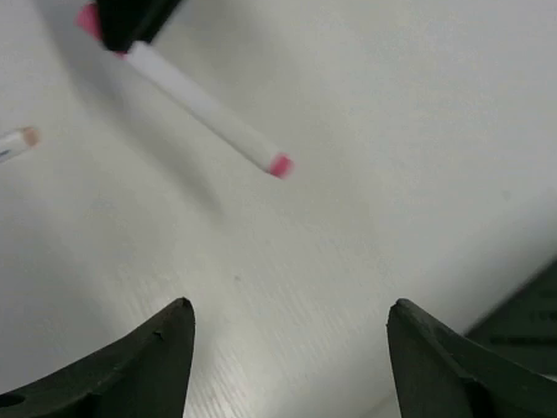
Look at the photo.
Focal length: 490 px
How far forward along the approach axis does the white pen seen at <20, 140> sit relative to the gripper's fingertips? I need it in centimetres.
Approx. 15.7 centimetres.
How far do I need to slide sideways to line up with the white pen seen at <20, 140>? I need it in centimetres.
Left: 16.3 centimetres.
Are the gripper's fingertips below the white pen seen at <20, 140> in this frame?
Yes.
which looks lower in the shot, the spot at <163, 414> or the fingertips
The spot at <163, 414>.
